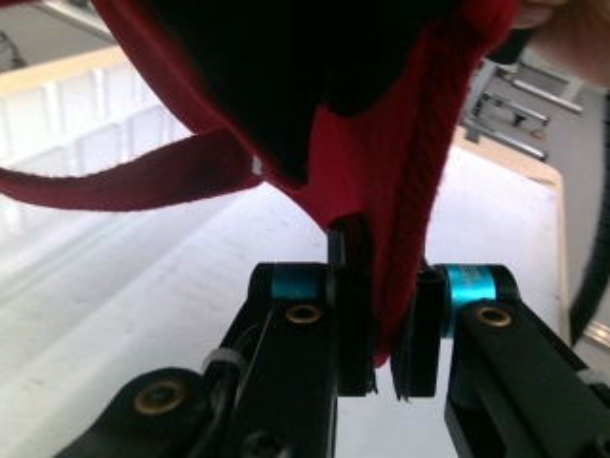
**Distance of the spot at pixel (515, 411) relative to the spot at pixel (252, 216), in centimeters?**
About 28.8 centimeters.

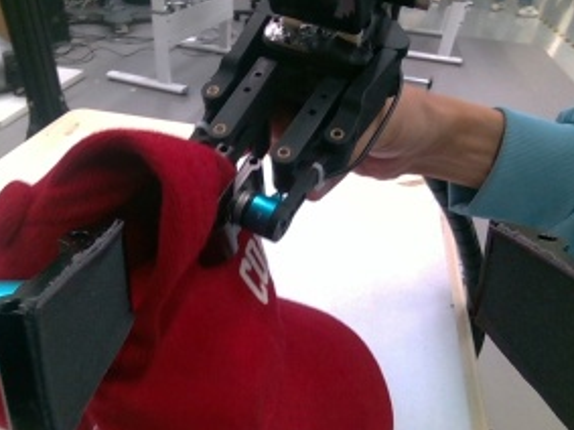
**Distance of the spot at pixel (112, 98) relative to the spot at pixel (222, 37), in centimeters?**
About 109.4 centimeters.

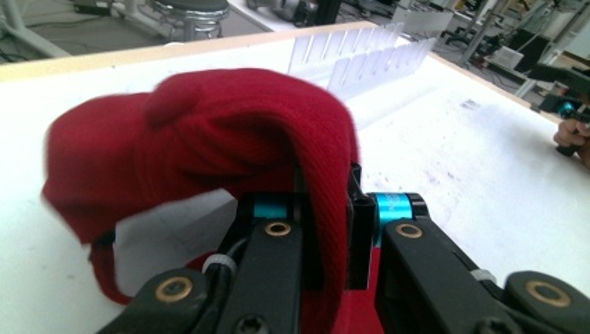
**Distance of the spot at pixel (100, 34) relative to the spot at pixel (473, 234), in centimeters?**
About 197.4 centimeters.

